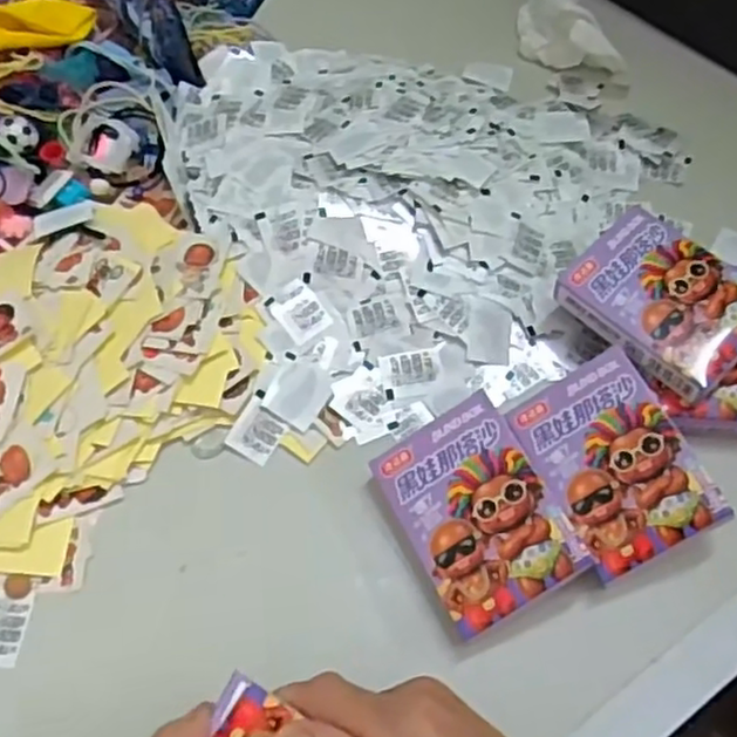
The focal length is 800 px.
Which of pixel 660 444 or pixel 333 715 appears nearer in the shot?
pixel 333 715

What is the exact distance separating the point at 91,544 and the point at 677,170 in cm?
38.8

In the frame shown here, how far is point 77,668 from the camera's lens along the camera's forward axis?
37.1cm

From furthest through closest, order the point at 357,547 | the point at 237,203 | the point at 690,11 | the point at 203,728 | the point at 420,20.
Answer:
the point at 420,20
the point at 690,11
the point at 237,203
the point at 357,547
the point at 203,728

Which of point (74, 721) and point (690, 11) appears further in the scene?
point (690, 11)

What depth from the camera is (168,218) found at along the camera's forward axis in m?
0.459

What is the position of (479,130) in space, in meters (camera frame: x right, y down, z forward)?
(0.064, -0.137, 0.448)

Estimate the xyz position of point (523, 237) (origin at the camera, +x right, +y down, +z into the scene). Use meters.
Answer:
(0.086, -0.073, 0.436)

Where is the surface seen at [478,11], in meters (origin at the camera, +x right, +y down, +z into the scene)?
(0.078, -0.254, 0.550)

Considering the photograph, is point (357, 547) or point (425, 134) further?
point (425, 134)

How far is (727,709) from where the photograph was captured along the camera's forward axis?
0.911 meters

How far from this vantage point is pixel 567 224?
0.450m

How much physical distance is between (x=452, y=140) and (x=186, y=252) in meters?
0.159

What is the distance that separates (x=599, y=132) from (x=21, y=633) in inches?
16.20

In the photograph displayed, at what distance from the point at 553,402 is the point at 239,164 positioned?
0.730ft

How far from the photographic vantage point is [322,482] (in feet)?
1.309

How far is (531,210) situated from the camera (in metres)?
0.444

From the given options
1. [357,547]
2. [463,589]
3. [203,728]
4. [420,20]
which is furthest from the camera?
[420,20]

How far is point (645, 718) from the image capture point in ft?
1.137

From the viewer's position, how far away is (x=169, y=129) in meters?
0.482

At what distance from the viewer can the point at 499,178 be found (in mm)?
444

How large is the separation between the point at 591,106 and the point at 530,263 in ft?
0.434
